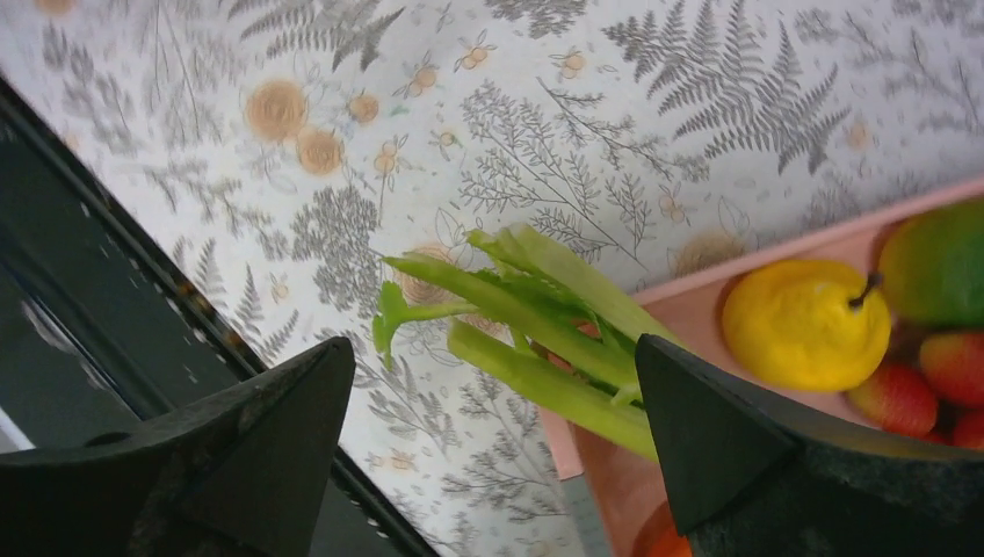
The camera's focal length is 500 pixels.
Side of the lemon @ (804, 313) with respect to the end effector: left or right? Right
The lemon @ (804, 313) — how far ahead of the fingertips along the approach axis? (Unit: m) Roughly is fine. 0.05 m
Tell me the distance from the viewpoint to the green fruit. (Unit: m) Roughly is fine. 0.25 m
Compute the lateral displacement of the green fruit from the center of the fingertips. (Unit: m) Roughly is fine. 0.22 m right
